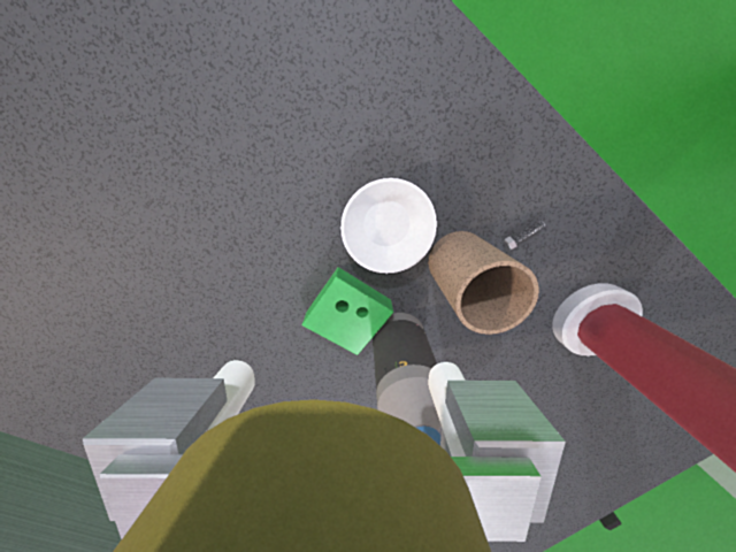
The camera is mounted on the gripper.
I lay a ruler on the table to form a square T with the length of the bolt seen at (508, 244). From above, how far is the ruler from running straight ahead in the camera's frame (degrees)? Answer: Approx. 35°
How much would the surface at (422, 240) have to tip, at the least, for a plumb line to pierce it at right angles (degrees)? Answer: Approx. 48°
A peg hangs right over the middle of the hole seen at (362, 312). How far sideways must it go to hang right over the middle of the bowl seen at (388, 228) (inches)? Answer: Approx. 3.6 inches
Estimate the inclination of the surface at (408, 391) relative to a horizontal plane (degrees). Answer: Approx. 57°
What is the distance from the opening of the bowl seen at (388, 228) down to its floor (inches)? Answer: Approx. 0.8 inches
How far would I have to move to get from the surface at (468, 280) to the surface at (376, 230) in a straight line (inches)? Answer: Approx. 4.2 inches
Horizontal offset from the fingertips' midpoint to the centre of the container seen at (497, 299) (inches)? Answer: Approx. 4.5 inches
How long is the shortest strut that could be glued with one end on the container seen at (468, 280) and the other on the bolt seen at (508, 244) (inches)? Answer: Approx. 0.7 inches
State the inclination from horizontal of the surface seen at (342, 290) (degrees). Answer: Approx. 1°
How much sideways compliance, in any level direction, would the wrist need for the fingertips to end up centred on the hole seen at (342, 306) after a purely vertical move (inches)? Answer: Approx. 2.2 inches
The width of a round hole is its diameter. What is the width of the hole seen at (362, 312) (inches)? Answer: Approx. 0.5 inches
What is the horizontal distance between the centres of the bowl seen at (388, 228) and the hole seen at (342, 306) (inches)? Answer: Approx. 3.7 inches
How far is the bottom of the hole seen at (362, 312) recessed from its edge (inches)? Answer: Approx. 0.5 inches
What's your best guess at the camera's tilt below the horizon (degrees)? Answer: Approx. 67°
